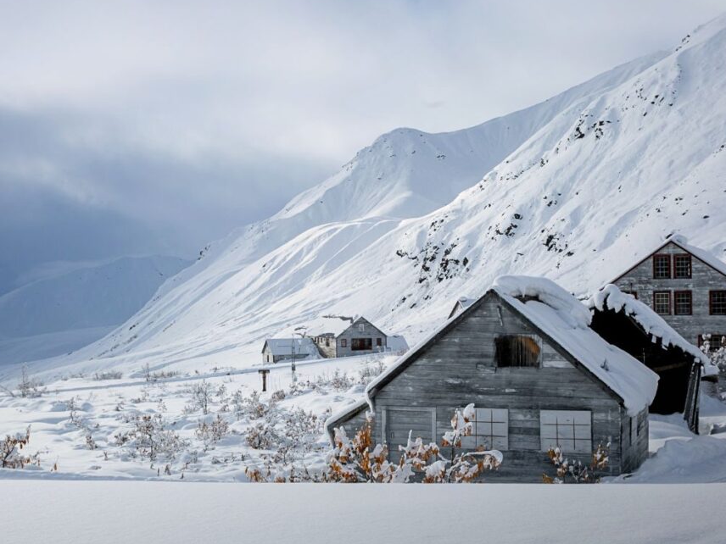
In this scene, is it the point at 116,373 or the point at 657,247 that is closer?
the point at 657,247

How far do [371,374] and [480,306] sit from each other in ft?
72.3

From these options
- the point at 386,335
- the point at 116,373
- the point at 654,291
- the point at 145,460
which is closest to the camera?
the point at 145,460

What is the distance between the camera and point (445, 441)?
942 cm

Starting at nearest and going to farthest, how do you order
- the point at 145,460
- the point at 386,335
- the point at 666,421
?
1. the point at 145,460
2. the point at 666,421
3. the point at 386,335

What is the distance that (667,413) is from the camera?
27.1 meters

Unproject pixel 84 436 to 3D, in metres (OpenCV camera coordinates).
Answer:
(-8.84, 5.23, 22.72)

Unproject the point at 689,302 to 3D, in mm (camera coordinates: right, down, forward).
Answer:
(17166, 1629, 38088)

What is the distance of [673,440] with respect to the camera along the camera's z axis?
18652 mm

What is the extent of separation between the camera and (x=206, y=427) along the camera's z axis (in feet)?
76.8

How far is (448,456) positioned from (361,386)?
16734 millimetres

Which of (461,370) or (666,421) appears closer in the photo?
(461,370)

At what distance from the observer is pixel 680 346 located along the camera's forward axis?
27432 millimetres

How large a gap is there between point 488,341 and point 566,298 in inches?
145

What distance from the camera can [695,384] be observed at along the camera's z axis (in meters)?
26.4

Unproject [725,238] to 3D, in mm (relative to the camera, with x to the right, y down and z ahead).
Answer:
(35054, -3233, 70201)

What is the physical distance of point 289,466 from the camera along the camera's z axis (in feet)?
57.5

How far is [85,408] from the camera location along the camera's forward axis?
30710 mm

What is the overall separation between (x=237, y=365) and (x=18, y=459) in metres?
66.3

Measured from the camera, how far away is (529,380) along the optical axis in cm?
1666

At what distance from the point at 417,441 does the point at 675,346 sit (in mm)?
21984

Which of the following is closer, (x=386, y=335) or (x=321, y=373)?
(x=321, y=373)

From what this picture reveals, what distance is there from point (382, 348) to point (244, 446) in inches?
2085
